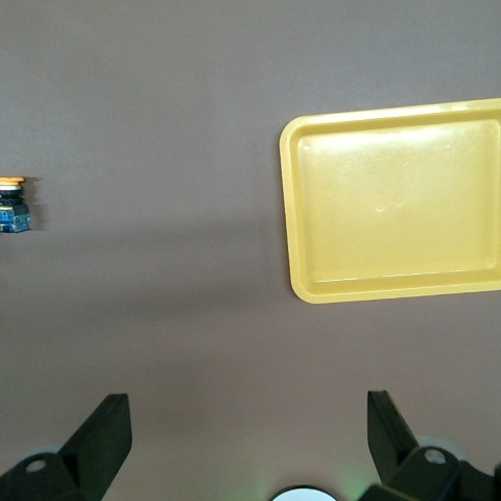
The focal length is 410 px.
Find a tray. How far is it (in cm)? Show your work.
Location: (406, 197)
Edge pixels: (403, 107), (417, 296)
Apparent span = √((417 - 403)² + (296 - 107)²) = 190 px
Actual span ≈ 26.4 cm
Depth = focal length × actual span / apparent span = 410 × 26.4 / 190 = 57.0 cm
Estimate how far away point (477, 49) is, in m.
0.533
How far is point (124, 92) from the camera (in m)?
0.561
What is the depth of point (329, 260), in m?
0.604
